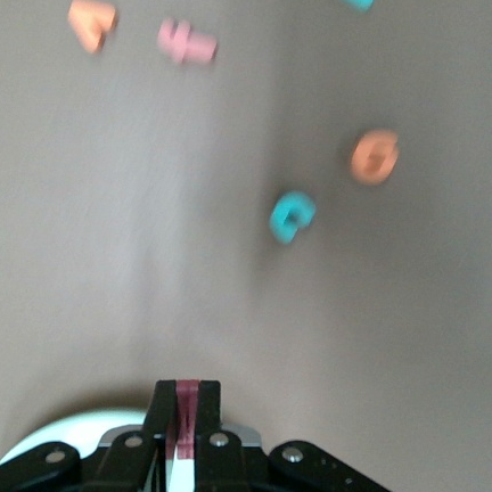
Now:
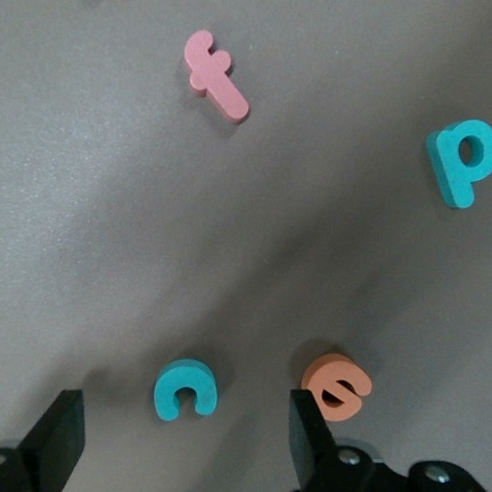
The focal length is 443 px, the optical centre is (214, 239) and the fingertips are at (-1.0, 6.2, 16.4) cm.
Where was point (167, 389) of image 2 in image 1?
[279, 221]
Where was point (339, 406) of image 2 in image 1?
[384, 159]
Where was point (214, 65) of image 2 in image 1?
[182, 32]
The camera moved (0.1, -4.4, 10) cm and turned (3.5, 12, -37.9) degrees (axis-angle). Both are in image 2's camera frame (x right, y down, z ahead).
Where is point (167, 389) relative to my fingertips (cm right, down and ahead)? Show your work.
In image 1: (279, 221)
Lens distortion: small
With the camera's turn undone = (279, 221) rotated by (-3.5, -12, 37.9) degrees = (181, 260)
Disparity in y = 260 - 389 = -129 px
Pixels from centre = 260 - 239 = 21 px
Depth = (focal length · move down - pixels from centre · move ahead) / disparity = (443 · (-4.4) - 21 · 10) / (-129) = (-1949.2 - 210) / (-129) = -2159.2 / (-129) = 16.7 cm
Right of the camera = (x - centre x) · depth / focal length = (167 - 214) · 16.7 / 443 = -1.8 cm
Down from the camera = (y - centre y) · depth / focal length = (389 - 239) · 16.7 / 443 = 5.7 cm
From the fingertips = (right, down, depth) - fingertips = (-1.8, 5.7, 16.7) - (-1.0, 6.2, 16.4) = (-0.8, -0.5, 0.3) cm
Between the fingers? yes
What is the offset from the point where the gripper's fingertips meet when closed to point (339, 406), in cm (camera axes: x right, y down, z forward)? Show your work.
In image 1: (384, 159)
Lens distortion: small
With the camera's turn undone = (384, 159) rotated by (-3.5, -12, 37.9) degrees = (294, 274)
Disparity in y = 274 - 406 = -132 px
Pixels from centre = 274 - 239 = 35 px
Depth = (focal length · move down - pixels from centre · move ahead) / disparity = (443 · (-4.4) - 35 · 10) / (-132) = (-1949.2 - 350) / (-132) = -2299.2 / (-132) = 17.4 cm
Right of the camera = (x - centre x) · depth / focal length = (339 - 214) · 17.4 / 443 = 4.9 cm
Down from the camera = (y - centre y) · depth / focal length = (406 - 239) · 17.4 / 443 = 6.6 cm
From the fingertips = (right, down, depth) - fingertips = (4.9, 6.6, 17.4) - (-1.0, 6.2, 16.4) = (5.9, 0.4, 1.0) cm
Between the fingers? no
